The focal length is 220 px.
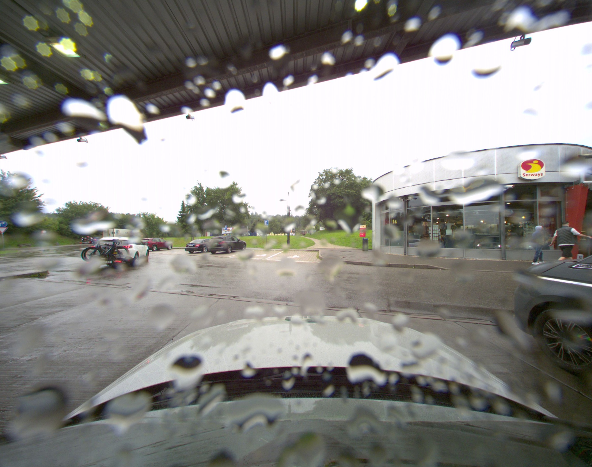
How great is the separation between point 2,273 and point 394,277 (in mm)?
14937

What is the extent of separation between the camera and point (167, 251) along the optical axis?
88.6ft

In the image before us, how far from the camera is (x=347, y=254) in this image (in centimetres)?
1434

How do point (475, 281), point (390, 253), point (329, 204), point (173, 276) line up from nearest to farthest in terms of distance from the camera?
point (475, 281) < point (173, 276) < point (390, 253) < point (329, 204)

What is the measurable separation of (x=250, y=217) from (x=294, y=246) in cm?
3519

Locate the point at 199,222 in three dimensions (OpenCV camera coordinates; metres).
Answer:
(-23.98, -2.21, 53.02)

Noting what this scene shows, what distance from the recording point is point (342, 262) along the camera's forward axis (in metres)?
11.5

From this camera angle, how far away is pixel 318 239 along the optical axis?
34.5 metres

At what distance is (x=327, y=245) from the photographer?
2283 centimetres

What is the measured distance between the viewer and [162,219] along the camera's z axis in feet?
243

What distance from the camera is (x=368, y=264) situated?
10491 millimetres

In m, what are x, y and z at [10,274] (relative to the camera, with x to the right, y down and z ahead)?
(-10.84, 1.58, 8.29)

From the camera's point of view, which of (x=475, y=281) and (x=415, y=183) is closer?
(x=475, y=281)

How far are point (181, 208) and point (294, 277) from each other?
47.4 m

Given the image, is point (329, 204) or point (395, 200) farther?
point (329, 204)

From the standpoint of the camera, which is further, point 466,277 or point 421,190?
point 421,190

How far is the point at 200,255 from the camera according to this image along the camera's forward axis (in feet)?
62.8

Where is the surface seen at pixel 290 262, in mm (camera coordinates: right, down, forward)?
(-545, 1670, 12260)

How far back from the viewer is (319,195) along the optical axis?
138 ft

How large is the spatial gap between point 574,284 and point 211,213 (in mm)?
53935

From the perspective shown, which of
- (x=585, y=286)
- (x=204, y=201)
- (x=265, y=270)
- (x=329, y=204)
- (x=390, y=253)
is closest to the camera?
(x=585, y=286)

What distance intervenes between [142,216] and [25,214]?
30751 millimetres

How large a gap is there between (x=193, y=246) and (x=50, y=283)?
1431cm
